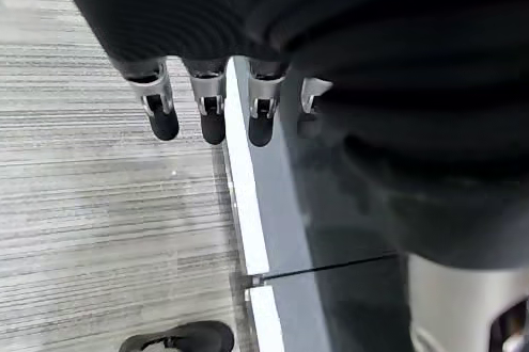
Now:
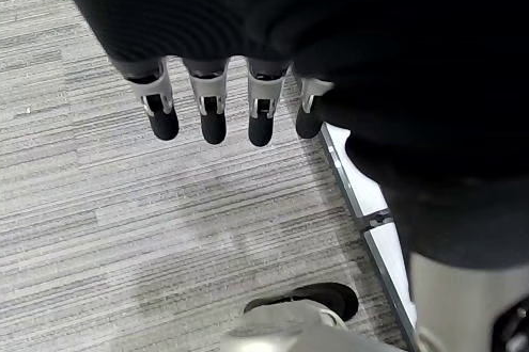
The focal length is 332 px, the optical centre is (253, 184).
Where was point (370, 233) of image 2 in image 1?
[249, 292]
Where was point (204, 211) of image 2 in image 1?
[100, 236]
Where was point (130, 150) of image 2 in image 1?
[30, 157]
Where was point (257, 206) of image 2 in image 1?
[158, 238]
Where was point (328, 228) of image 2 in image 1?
[223, 270]
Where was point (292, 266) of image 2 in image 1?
[180, 304]
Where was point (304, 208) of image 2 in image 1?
[204, 247]
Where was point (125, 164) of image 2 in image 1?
[20, 171]
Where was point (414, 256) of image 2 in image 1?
on the gripper
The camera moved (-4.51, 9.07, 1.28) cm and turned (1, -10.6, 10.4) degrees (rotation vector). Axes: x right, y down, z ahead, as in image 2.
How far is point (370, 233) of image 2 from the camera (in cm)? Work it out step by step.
In image 1: (249, 292)
Lens distortion: small
Without the rotation = (249, 292) rotated by (-1, 10.6, -10.4) degrees = (332, 294)
Shift in y = 294 - 233 = 61 px
Pixels from centre = 294 - 184 = 110 px
Depth = (focal length * move down - pixels from centre * move ahead) / shift = (332 * 9.07 - 110 * 1.28) / 61 = (3011.24 - 140.8) / 61 = 2870.44 / 61 = 47.1 cm
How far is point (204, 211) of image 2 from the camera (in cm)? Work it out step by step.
In image 1: (100, 236)
Lens distortion: small
Without the rotation = (100, 236) rotated by (-1, 10.6, -10.4) degrees = (180, 258)
Shift in y = 258 - 211 = 47 px
Pixels from centre = 258 - 184 = 74 px
Depth = (focal length * move down - pixels from centre * move ahead) / shift = (332 * 9.07 - 74 * 1.28) / 47 = (3011.24 - 94.72) / 47 = 2916.52 / 47 = 62.1 cm
